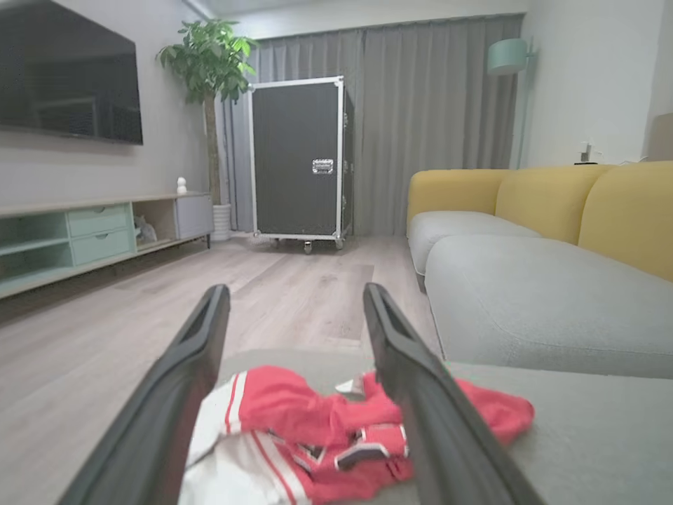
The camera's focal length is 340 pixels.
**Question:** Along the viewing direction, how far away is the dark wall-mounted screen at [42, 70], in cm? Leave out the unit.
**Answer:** 161.3

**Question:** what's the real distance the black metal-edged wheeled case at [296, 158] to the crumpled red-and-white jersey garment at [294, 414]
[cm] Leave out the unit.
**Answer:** 248.3

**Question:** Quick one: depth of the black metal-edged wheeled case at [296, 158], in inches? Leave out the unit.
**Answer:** 102.2

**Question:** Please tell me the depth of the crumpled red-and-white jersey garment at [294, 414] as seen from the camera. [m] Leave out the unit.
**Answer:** 0.273

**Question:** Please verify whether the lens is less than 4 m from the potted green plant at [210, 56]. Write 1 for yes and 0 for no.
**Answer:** 1

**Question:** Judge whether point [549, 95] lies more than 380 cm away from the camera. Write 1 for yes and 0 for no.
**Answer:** 0

